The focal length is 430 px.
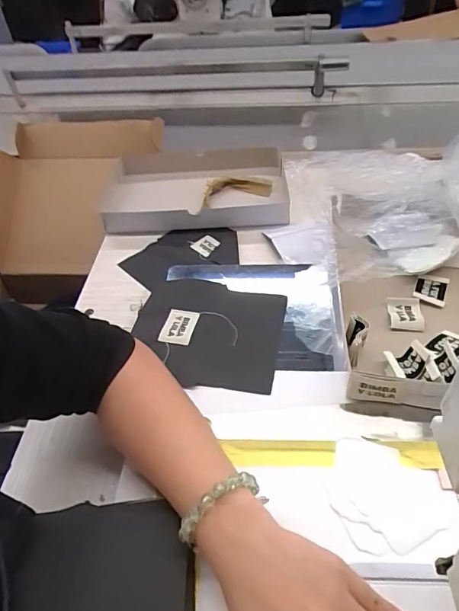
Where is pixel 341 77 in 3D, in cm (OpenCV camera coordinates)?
(27.3, -55.7, 105.2)

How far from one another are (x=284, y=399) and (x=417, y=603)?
0.596ft

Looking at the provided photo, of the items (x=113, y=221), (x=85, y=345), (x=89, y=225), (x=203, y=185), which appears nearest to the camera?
(x=85, y=345)

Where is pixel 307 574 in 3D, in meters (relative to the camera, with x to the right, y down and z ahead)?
(0.047, 0.164, 0.262)

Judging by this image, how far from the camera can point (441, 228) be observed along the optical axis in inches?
21.47

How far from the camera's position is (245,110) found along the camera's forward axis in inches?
43.92

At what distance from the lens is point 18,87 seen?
1094 millimetres

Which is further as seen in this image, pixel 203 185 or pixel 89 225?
pixel 89 225

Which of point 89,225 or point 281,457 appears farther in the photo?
point 89,225

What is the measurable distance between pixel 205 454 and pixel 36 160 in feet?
2.593

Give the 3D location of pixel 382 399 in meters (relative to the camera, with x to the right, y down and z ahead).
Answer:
(0.143, 0.088, 0.402)

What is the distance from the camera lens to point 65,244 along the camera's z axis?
3.140 ft

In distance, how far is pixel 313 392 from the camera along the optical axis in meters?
0.419

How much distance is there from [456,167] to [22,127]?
84.0 centimetres

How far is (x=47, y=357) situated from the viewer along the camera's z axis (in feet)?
1.052

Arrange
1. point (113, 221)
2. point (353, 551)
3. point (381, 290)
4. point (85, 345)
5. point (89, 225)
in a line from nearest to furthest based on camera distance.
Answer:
1. point (353, 551)
2. point (85, 345)
3. point (381, 290)
4. point (113, 221)
5. point (89, 225)

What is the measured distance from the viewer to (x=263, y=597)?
26.0cm

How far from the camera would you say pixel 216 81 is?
108.7cm

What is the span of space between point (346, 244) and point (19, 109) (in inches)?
40.37

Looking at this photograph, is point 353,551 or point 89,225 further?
point 89,225

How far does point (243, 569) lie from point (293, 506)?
81mm

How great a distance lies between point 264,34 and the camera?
1.444 m

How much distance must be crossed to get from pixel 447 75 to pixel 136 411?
3.873 ft
